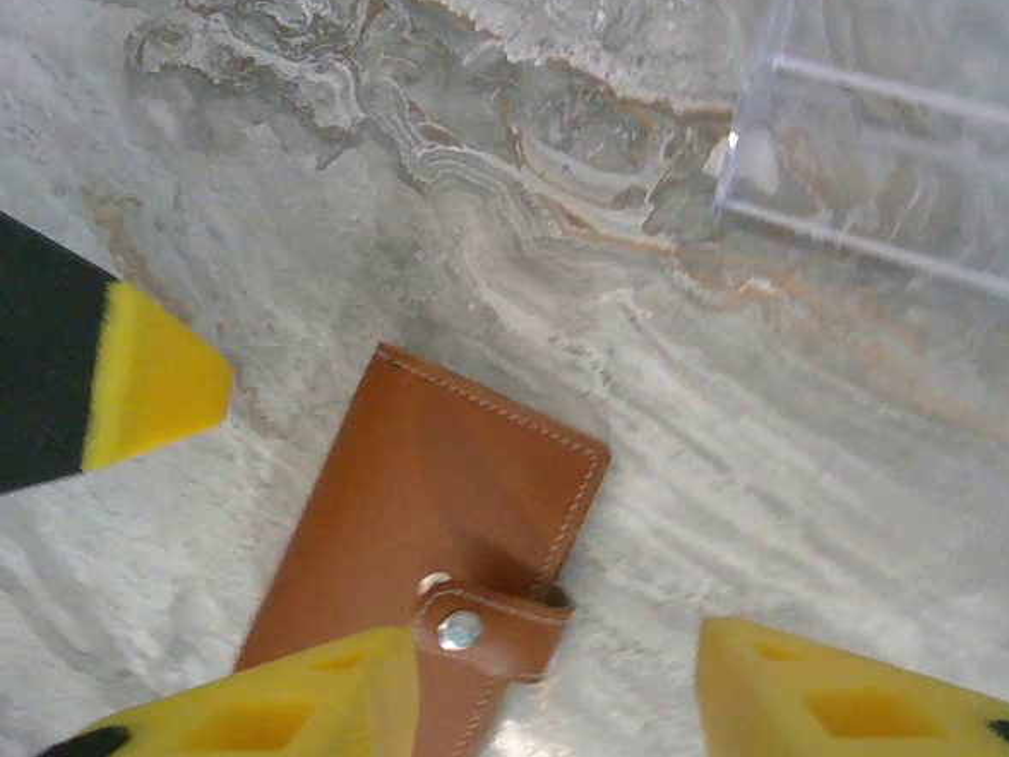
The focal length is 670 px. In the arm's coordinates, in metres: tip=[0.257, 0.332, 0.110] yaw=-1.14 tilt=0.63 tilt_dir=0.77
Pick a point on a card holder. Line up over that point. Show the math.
Card holder: pixel (447, 507)
Where the gripper would land: (638, 578)
Offset right in the picture ~ -0.047 m
Offset up in the picture ~ 0.020 m
Picture right, in the arm's axes = (cos(yaw), sin(yaw)) = (cos(-1.14), sin(-1.14)) = (0.418, -0.909)
Picture up, in the arm's axes = (-sin(yaw), cos(yaw)) = (0.909, 0.418)
Move = offset right * picture right + offset up * picture up = -0.047 * (0.418, -0.909) + 0.020 * (0.909, 0.418) = (-0.001, 0.051) m
New position = tip + move = (0.257, 0.332) + (-0.001, 0.051) = (0.256, 0.383) m
Distance to move = sqrt((-0.001)**2 + 0.051**2) = 0.051 m
Lined up before the move (within 0.02 m)? 0.051 >= 0.02, so no
